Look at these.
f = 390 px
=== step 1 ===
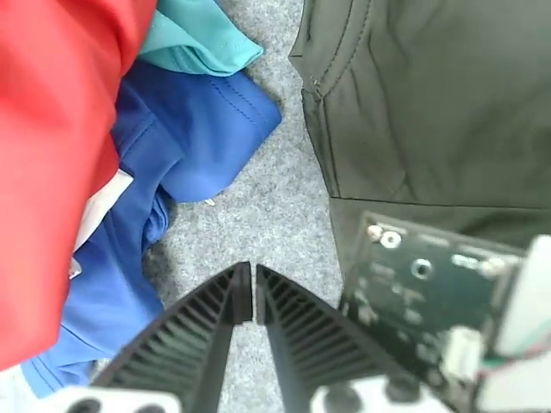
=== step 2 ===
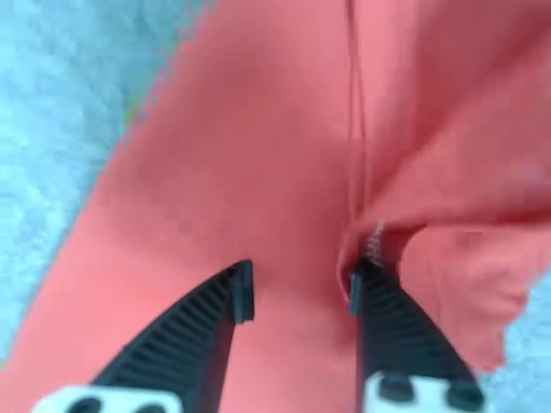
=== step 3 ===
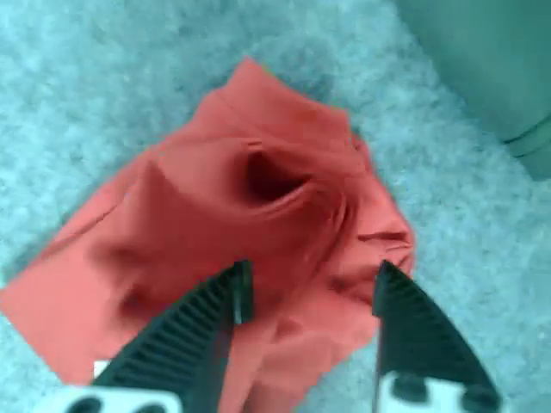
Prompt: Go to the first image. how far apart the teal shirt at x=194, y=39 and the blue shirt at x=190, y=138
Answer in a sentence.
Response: The teal shirt at x=194, y=39 and the blue shirt at x=190, y=138 are 4.4 centimeters apart.

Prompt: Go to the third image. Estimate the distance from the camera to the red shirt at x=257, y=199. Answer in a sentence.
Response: From the look of it, the red shirt at x=257, y=199 is 14.7 centimeters from the camera.

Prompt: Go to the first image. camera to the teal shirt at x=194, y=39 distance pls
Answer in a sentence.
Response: The teal shirt at x=194, y=39 is at a depth of 16.9 centimeters.

